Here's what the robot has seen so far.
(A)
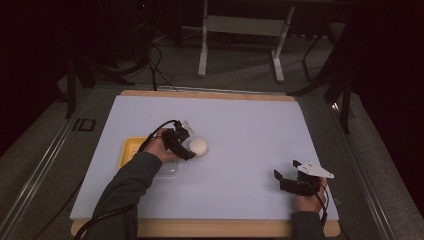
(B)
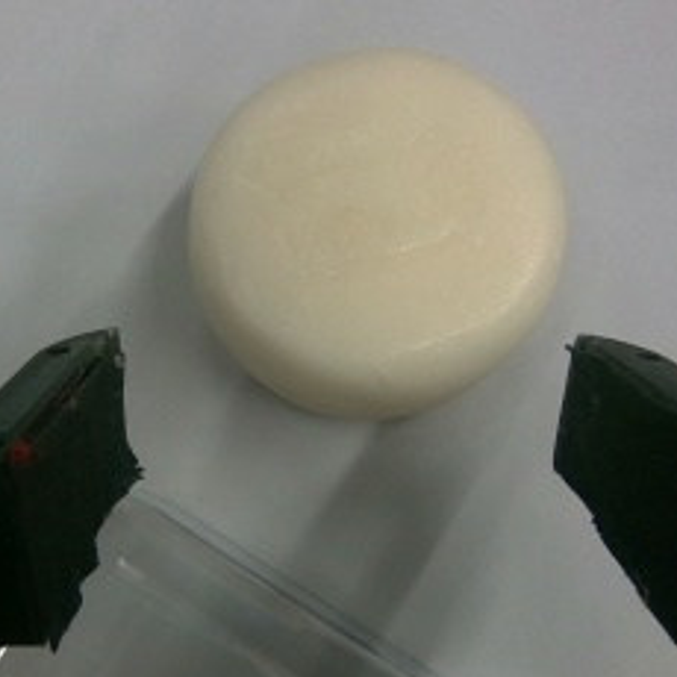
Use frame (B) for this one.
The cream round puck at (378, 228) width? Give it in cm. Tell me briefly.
The real width of the cream round puck at (378, 228) is roughly 6.6 cm.

